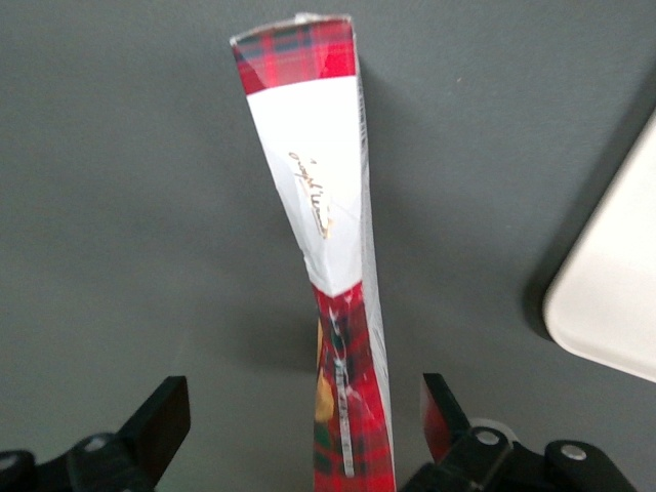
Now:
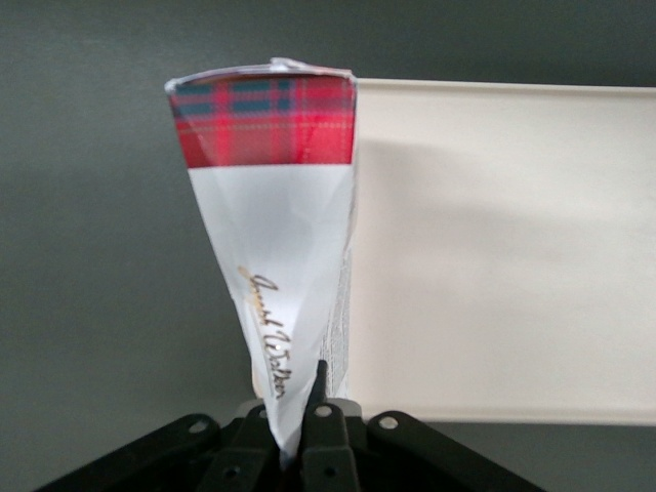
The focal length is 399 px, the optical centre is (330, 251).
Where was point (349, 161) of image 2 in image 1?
moved
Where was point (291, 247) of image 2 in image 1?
moved
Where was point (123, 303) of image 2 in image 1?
[423, 140]
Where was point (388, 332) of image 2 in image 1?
out of view
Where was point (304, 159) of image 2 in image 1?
moved
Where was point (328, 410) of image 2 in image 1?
on the gripper
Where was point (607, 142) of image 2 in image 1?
out of view
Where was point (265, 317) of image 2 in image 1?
moved
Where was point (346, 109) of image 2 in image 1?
moved
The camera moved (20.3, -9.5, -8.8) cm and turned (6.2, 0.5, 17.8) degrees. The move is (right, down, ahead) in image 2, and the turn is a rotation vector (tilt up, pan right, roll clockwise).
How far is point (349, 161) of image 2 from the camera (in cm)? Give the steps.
Match in image 1: it moved, so can't triangulate
Estimated depth ≈ 9.1 cm
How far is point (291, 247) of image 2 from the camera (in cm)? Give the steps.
Match in image 1: it moved, so can't triangulate
Estimated depth ≈ 9.5 cm
